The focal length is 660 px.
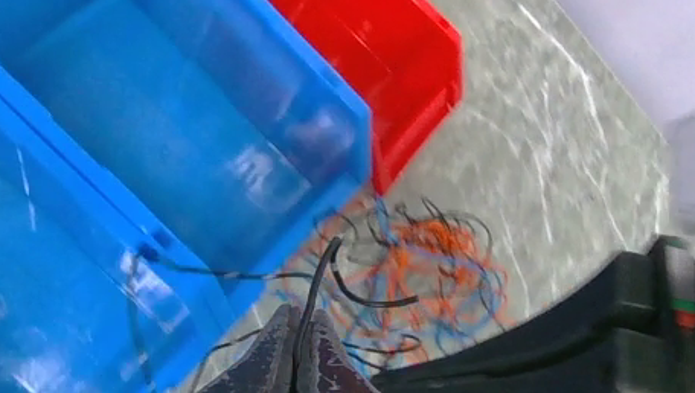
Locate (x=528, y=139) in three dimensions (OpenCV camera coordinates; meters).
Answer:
(0.162, -0.051, 0.601)

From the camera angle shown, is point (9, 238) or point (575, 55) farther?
point (575, 55)

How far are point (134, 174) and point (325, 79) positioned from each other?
0.500ft

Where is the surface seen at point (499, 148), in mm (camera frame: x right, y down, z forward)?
(133, -41, 586)

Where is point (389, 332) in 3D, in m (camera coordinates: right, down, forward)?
(0.032, 0.105, 0.501)

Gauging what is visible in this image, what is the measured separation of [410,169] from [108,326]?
264 mm

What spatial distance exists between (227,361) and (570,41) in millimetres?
448

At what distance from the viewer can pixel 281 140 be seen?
0.485m

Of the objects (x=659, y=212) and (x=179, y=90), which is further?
(x=659, y=212)

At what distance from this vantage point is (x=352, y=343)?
0.486 metres

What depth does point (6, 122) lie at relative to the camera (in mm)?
325

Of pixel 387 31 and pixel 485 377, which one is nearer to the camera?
pixel 485 377

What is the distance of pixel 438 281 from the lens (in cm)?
52.9

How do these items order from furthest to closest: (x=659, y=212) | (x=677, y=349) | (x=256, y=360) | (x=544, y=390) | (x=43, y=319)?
(x=659, y=212) → (x=43, y=319) → (x=544, y=390) → (x=677, y=349) → (x=256, y=360)

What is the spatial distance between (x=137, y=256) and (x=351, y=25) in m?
0.290

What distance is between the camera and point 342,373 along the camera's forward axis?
9.9 centimetres

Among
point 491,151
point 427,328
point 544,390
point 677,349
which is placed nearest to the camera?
point 677,349

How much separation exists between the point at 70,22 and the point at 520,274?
0.402 metres

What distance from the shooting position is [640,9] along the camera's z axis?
2.122 feet

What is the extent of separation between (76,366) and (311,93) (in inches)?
8.96

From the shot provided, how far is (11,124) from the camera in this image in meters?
0.325

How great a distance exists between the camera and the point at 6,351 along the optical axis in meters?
0.393

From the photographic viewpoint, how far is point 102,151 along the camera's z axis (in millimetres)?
447
